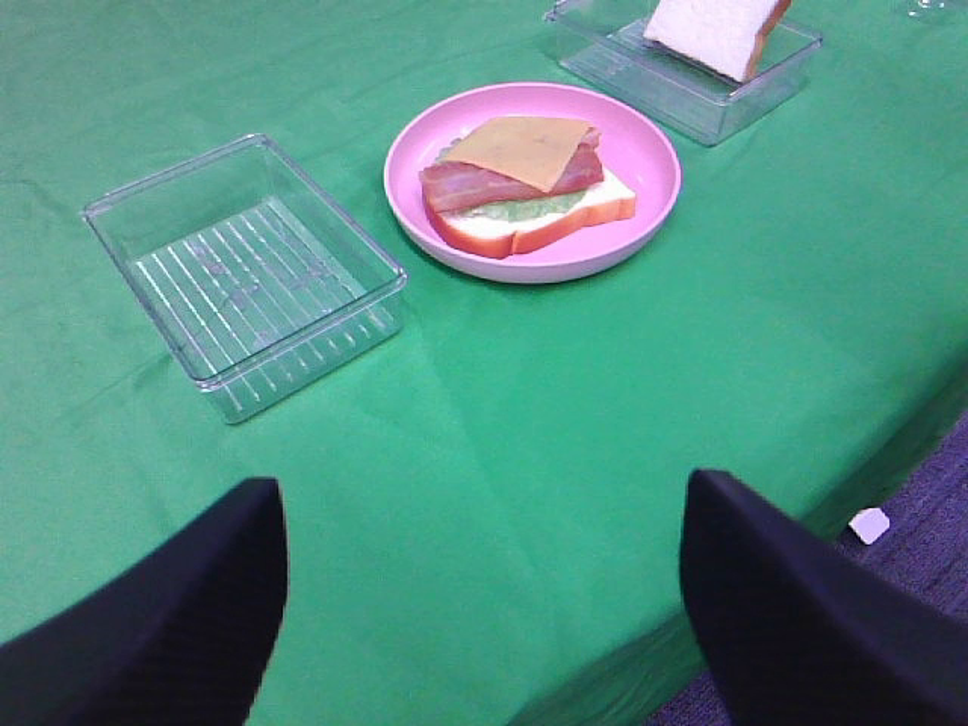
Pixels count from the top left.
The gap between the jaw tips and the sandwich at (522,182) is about 42.0 centimetres.
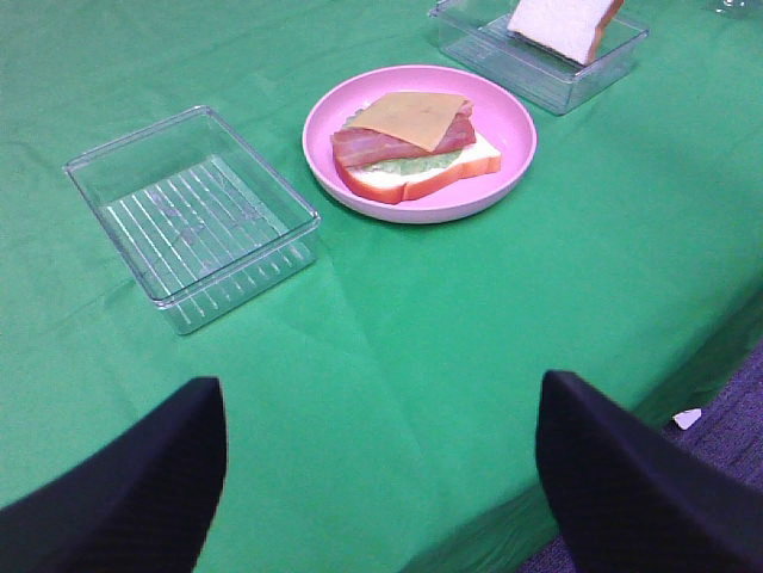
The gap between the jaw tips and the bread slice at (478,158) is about 42.7 centimetres.
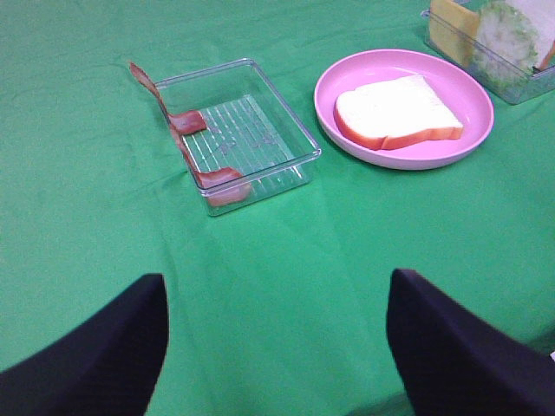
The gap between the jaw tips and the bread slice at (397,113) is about 43.0 centimetres.
